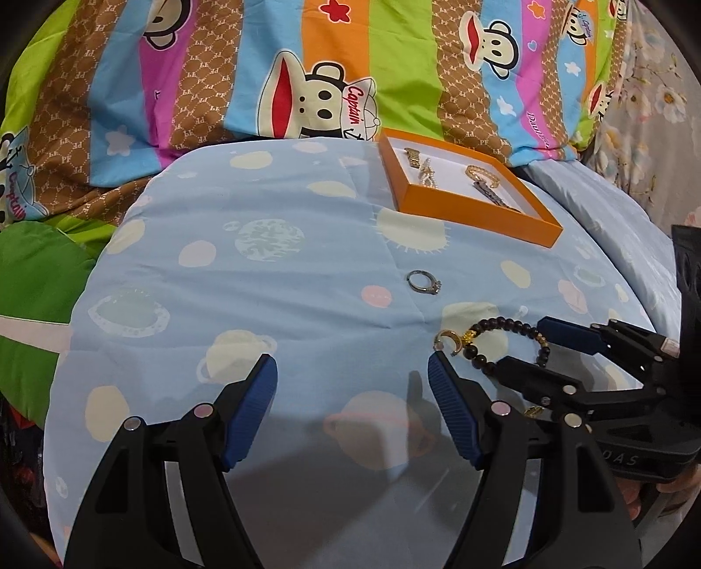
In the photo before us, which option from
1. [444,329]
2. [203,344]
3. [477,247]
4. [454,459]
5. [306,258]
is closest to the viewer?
[454,459]

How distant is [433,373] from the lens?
4.43 inches

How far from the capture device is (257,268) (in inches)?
6.71

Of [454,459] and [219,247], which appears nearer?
[454,459]

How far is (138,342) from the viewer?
0.390 feet

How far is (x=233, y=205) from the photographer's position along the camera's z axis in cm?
21.2

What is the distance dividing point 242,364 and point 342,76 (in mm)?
475

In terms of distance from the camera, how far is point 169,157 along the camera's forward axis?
1.183 ft

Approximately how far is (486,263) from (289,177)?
0.205 m

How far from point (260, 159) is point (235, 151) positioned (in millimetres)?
50

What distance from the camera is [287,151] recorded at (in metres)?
0.303

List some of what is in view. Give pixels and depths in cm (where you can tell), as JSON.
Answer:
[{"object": "striped cartoon-monkey blanket", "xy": [307, 66], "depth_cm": 32.7}, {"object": "gold hoop earring", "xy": [448, 340]}]

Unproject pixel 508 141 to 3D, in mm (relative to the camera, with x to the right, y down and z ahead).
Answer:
(322, -292, 424)

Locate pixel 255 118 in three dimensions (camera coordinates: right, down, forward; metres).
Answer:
(-0.153, -0.268, 0.357)

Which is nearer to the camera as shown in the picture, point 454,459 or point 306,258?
point 454,459

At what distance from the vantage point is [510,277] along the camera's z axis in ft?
0.671

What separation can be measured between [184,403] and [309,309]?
0.291 ft

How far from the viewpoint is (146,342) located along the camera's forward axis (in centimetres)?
12.1
